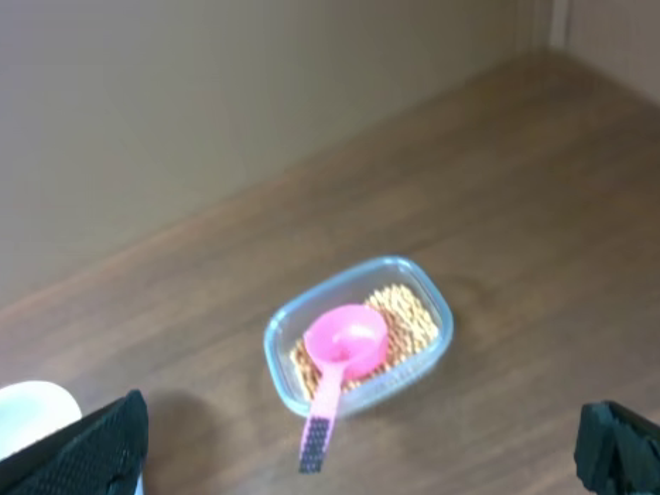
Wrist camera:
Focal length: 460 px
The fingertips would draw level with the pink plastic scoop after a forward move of 29.0cm.
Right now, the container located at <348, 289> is 34.3cm from the gripper tips.
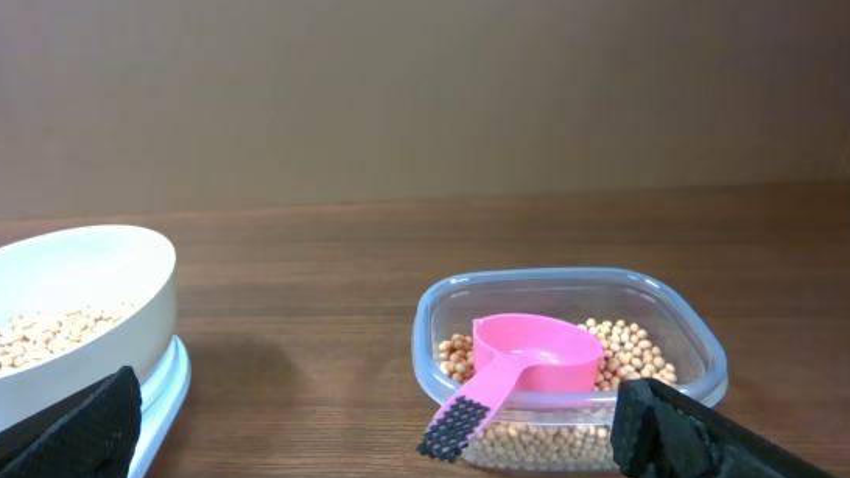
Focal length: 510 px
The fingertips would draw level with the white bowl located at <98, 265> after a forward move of 25.5cm.
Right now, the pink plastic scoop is 25.1cm from the gripper tips.
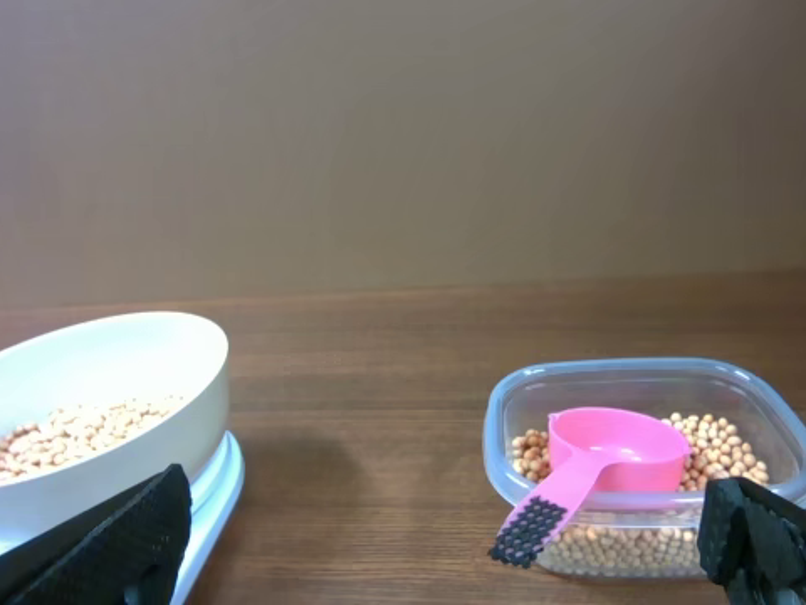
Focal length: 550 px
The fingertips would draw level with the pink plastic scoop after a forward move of 18.6cm.
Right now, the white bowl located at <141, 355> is 35.8cm from the gripper tips.
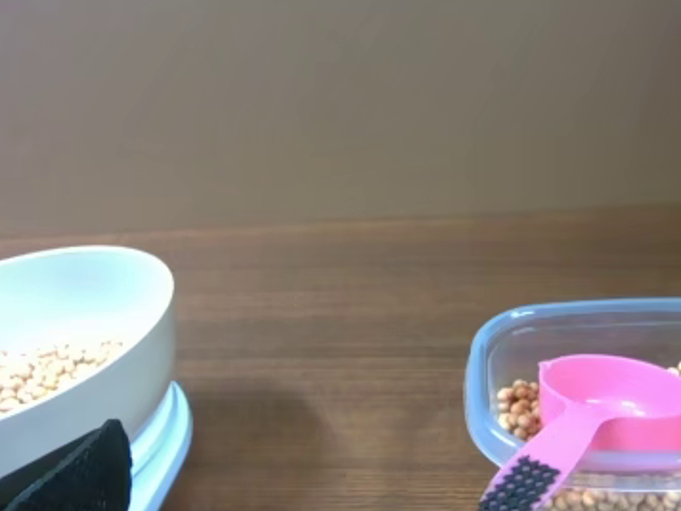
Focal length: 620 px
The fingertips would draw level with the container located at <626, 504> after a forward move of 11.8cm.
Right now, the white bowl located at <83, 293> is 35.5cm from the gripper tips.
